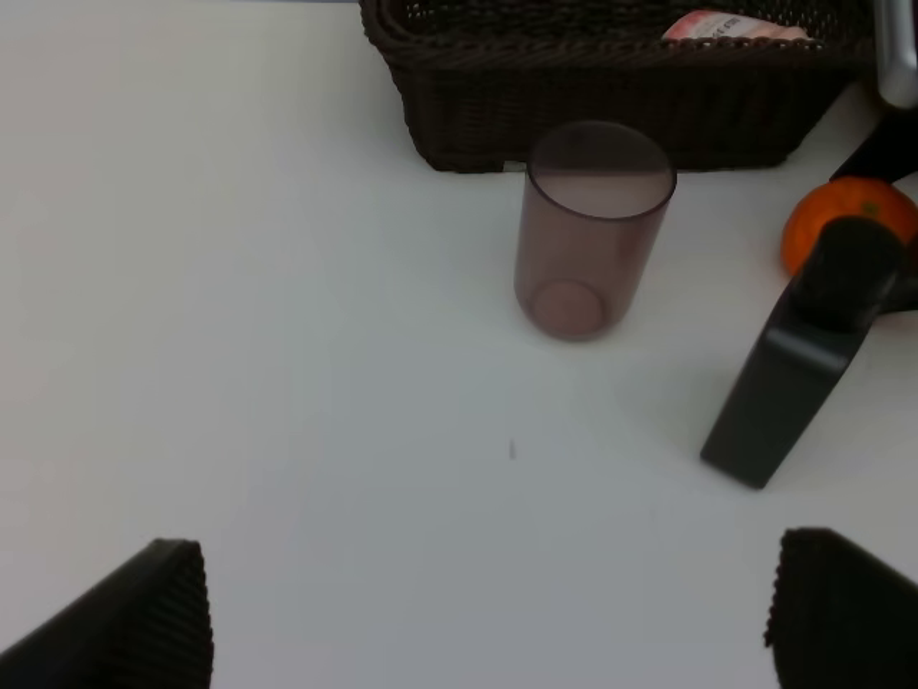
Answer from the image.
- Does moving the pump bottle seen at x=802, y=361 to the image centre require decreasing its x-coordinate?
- Yes
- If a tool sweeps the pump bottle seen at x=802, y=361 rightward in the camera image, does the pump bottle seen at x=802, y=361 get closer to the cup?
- No
